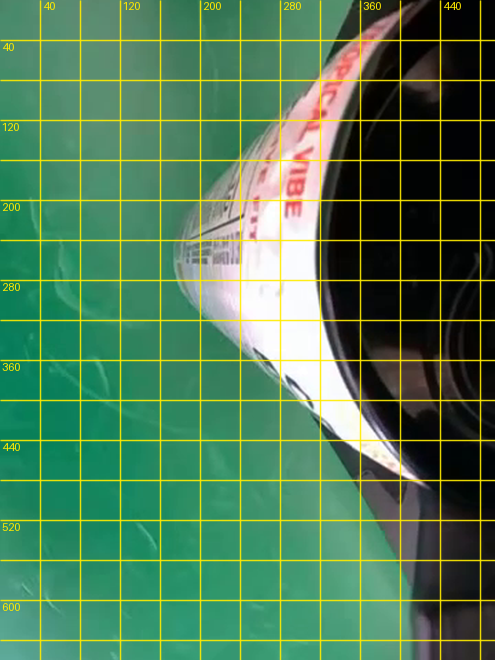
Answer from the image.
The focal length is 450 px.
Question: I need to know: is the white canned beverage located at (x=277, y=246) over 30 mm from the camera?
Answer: Yes

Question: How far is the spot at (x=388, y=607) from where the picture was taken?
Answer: Roughly 239 mm

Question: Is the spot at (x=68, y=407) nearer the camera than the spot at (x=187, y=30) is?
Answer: No

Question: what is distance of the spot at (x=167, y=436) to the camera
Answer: Roughly 203 mm

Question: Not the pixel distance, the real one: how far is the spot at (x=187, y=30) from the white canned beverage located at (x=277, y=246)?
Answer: Roughly 145 mm

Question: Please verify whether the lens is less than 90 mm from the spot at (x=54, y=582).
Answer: No

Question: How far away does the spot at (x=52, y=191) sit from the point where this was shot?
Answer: Roughly 175 mm

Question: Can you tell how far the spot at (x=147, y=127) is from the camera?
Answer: Roughly 174 mm

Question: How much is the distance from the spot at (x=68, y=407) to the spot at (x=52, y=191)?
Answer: Roughly 91 mm

